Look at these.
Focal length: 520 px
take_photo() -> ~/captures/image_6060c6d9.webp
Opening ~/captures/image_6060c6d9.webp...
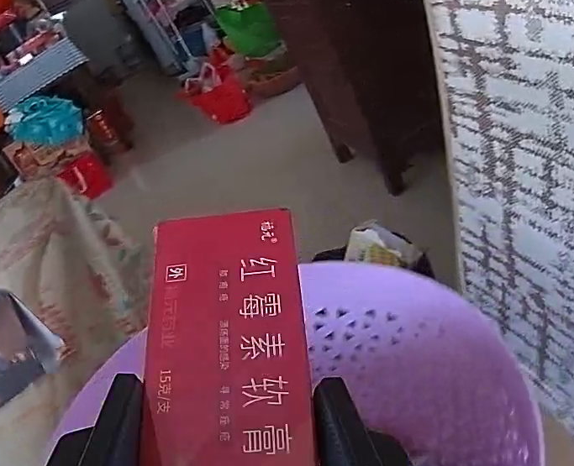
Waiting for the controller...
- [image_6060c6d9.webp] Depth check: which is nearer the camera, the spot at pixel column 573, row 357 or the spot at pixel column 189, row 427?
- the spot at pixel column 189, row 427
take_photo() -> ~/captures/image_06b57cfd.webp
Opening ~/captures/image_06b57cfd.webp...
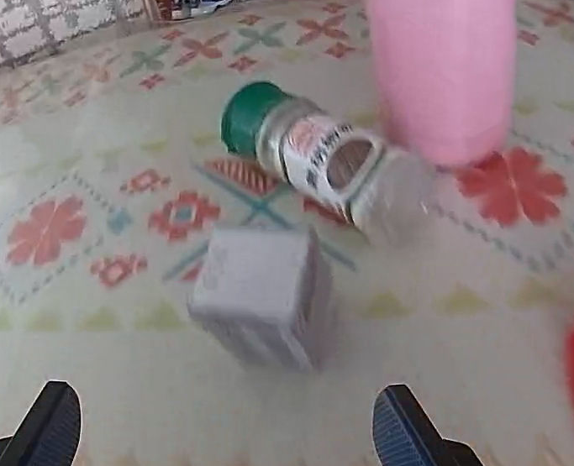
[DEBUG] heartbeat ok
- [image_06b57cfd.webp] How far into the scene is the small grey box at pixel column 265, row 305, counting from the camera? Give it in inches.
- 5.9 inches
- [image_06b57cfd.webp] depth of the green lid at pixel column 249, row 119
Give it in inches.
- 9.3 inches
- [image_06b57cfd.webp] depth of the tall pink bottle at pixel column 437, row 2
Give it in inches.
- 7.1 inches
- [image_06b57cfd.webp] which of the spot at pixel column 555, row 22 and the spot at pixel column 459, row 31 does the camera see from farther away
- the spot at pixel column 555, row 22
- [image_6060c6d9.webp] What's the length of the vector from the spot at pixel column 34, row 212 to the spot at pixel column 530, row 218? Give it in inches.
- 21.3 inches
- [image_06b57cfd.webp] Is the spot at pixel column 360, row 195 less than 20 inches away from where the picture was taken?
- yes
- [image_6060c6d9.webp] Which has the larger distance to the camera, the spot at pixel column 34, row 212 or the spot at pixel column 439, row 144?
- the spot at pixel column 439, row 144
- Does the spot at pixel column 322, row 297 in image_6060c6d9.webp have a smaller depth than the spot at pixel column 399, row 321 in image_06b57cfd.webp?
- no
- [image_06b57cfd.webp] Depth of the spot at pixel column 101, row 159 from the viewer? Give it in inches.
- 12.0 inches
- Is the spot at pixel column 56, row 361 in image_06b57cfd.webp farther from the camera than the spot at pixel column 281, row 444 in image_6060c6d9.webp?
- yes
